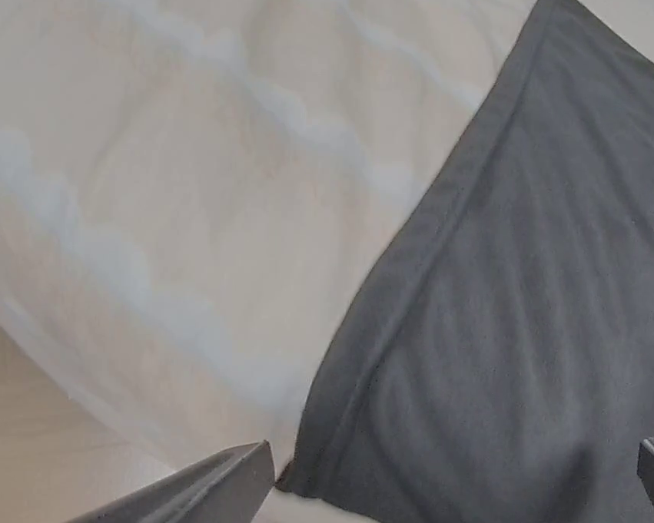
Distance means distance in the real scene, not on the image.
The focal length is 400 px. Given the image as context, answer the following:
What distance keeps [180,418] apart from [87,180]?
0.237ft

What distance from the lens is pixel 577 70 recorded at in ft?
0.707

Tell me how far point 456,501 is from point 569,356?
6.0cm

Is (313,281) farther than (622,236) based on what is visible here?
No

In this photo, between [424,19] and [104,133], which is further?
[424,19]

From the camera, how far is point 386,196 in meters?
0.131

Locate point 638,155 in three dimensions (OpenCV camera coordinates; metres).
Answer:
(0.181, -0.066, 0.185)

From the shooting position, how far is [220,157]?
0.404 feet

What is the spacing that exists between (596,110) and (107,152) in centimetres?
24.7

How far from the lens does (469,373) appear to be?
0.105 meters

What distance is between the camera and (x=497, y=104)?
170mm

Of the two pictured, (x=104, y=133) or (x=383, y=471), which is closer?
(x=383, y=471)

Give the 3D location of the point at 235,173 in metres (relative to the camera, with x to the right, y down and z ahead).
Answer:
(-0.028, -0.026, 0.122)

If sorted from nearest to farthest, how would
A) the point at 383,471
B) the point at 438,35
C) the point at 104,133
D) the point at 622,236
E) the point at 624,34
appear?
the point at 383,471 < the point at 104,133 < the point at 622,236 < the point at 438,35 < the point at 624,34

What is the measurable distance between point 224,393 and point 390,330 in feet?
0.154

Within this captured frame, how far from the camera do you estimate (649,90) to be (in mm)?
243

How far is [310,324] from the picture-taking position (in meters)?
0.108

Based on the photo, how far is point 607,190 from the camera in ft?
0.520

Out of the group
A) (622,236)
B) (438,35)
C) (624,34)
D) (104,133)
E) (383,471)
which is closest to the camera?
(383,471)

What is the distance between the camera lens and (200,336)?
105 millimetres

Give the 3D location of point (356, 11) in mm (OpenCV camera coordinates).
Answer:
(9, -123, 180)

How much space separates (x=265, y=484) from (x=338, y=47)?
0.531ft
